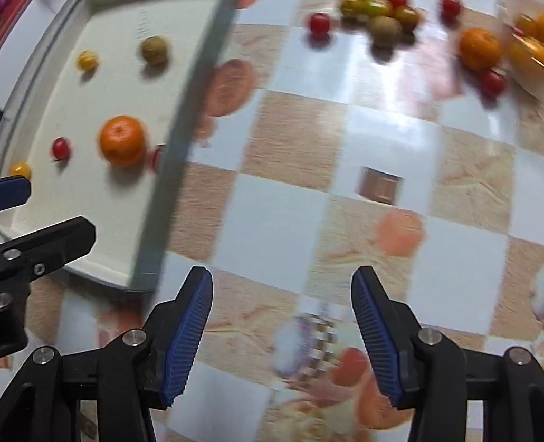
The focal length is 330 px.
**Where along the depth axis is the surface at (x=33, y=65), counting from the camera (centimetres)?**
I'd estimate 116.1cm.

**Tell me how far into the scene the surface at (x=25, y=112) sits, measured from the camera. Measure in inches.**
That's 10.2in.

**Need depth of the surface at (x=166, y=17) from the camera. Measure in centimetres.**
Depth: 26.5cm.

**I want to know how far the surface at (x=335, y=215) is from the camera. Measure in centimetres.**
Depth: 20.5cm.

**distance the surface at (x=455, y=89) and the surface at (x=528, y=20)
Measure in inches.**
Somewhere around 4.3in.

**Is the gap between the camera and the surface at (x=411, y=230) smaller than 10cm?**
No

